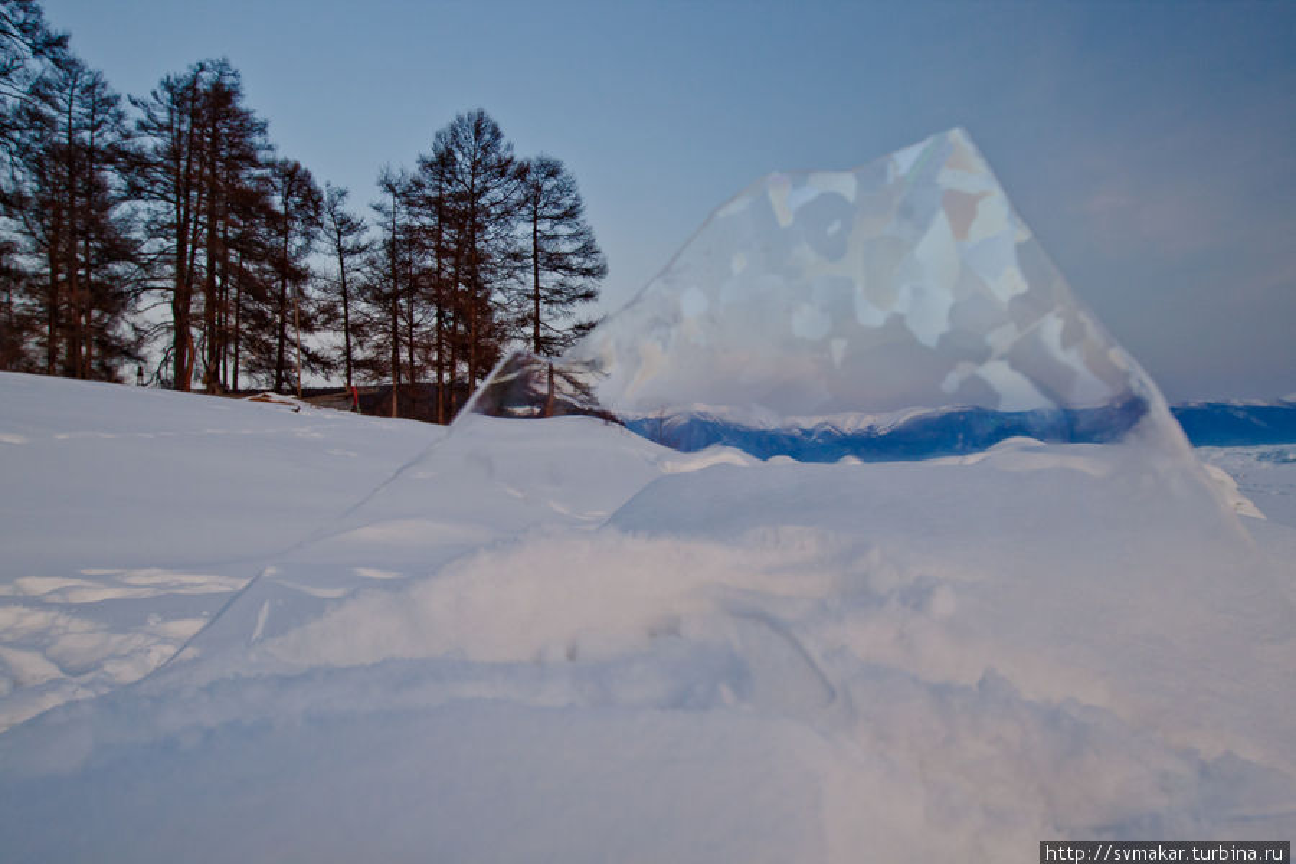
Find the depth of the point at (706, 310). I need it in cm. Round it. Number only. 45
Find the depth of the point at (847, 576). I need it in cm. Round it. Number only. 33
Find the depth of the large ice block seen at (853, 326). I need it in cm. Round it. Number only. 42
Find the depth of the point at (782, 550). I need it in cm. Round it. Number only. 35
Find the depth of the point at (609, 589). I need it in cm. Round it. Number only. 35
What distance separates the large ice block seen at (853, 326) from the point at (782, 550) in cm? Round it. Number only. 15
